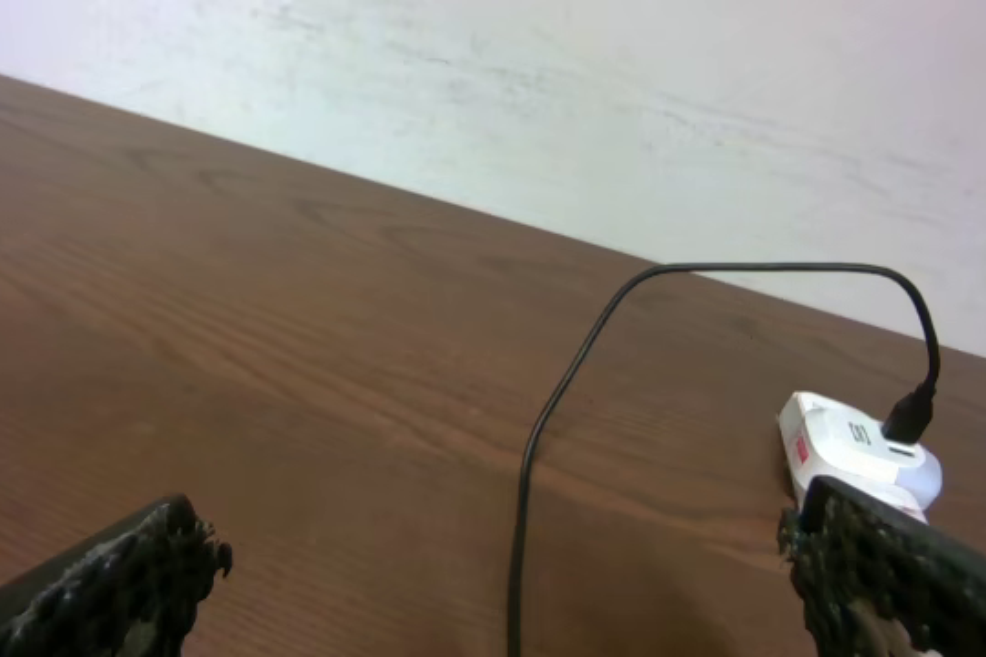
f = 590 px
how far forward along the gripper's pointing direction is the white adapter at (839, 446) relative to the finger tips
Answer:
approx. 18.9 centimeters
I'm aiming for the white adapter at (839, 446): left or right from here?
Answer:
right
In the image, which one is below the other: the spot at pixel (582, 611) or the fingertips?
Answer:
the spot at pixel (582, 611)
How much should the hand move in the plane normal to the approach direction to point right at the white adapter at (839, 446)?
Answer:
18.8 centimeters right; 11.8 centimeters down
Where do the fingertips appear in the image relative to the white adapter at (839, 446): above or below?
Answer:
below
